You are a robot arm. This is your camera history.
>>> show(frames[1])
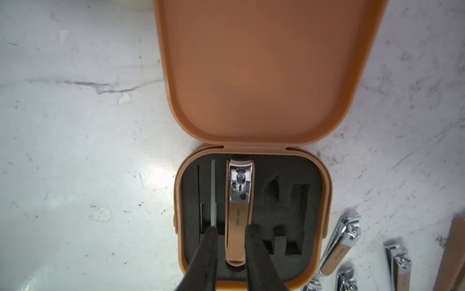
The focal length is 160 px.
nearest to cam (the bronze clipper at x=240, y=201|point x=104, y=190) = bronze clipper at x=240, y=201
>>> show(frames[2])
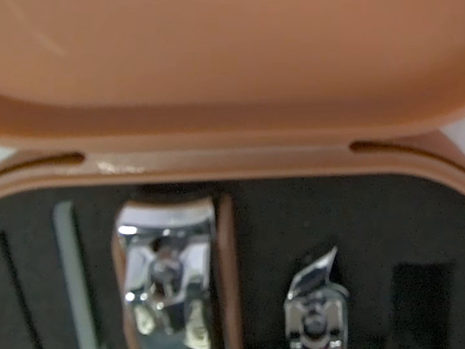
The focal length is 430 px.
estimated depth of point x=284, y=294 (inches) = 3
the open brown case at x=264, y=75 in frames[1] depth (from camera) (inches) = 4
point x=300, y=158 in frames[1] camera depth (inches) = 4
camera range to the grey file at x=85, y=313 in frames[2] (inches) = 4
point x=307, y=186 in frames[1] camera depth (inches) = 5
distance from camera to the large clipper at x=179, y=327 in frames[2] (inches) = 3
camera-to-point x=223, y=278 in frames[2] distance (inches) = 3
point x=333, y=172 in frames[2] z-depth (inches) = 3
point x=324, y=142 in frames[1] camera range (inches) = 5
